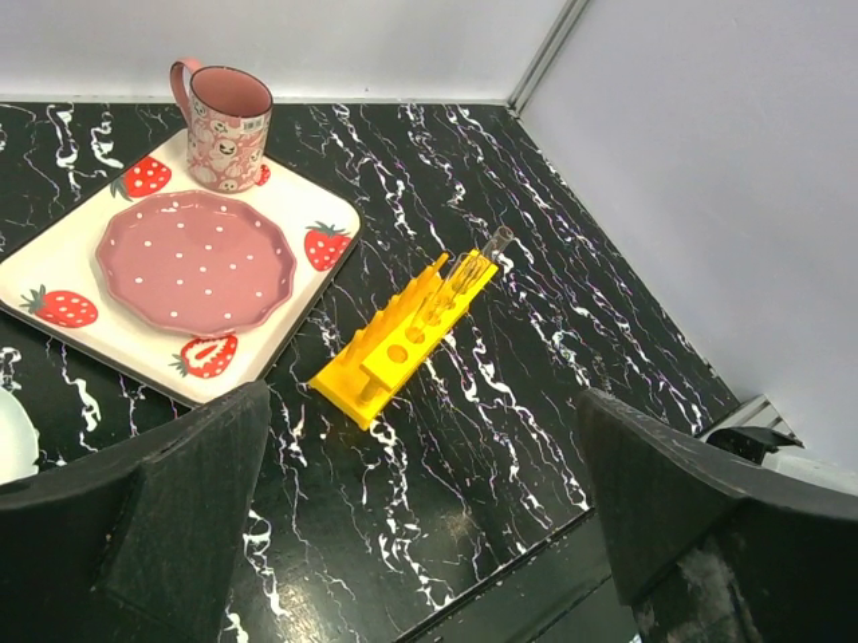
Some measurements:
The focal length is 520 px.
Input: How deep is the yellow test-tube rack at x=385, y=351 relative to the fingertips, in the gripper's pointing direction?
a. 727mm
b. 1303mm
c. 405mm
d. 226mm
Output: d.
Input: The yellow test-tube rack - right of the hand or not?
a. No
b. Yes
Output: a.
